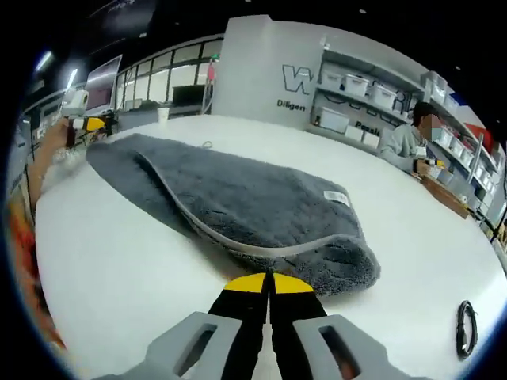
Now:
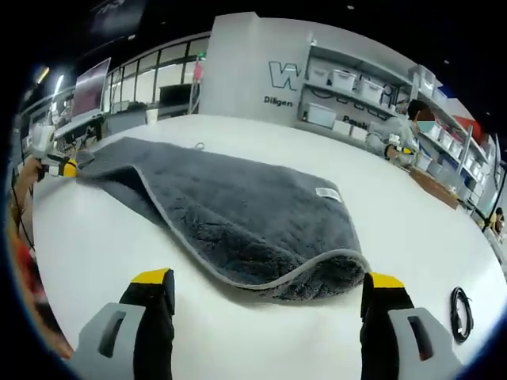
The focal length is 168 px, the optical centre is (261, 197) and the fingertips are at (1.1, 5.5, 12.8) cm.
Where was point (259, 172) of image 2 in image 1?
[266, 172]
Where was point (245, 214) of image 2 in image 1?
[247, 214]
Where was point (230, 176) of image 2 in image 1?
[236, 175]
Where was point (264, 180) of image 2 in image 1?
[271, 180]
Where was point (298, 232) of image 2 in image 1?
[301, 236]
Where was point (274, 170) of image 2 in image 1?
[282, 171]
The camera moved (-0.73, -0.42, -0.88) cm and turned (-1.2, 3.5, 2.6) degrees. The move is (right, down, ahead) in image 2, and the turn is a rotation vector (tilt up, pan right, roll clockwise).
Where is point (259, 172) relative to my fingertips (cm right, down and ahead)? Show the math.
Same point in image 1: (266, 172)
Lens distortion: small
With the camera's turn undone = (266, 172) rotated by (1.2, -3.5, -2.6) degrees = (255, 168)
Shift in x = 255 − 259 = -4 px, too small to triangulate
Depth by eye ≈ 32.8 cm
Right of the camera = (x − centre x) × depth / focal length = (259 − 261) × 32.8 / 168 = -0.4 cm
Down from the camera = (y − centre y) × depth / focal length = (172 − 197) × 32.8 / 168 = -4.9 cm
Offset = (right, down, depth) − fingertips = (-0.4, -4.9, 32.8) − (1.1, 5.5, 12.8) = (-1.5, -10.4, 20.0) cm
Is that point where the fingertips would close? no
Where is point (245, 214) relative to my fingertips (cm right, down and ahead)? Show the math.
Same point in image 1: (247, 214)
Lens distortion: small
With the camera's turn undone = (247, 214) rotated by (1.2, -3.5, -2.6) degrees = (237, 211)
Shift in x = 237 − 245 = -8 px, too small to triangulate
Depth by eye ≈ 21.3 cm
Right of the camera = (x − centre x) × depth / focal length = (245 − 261) × 21.3 / 168 = -2.0 cm
Down from the camera = (y − centre y) × depth / focal length = (214 − 197) × 21.3 / 168 = 2.2 cm
Offset = (right, down, depth) − fingertips = (-2.0, 2.2, 21.3) − (1.1, 5.5, 12.8) = (-3.1, -3.3, 8.5) cm
Is that point where the fingertips would close? no
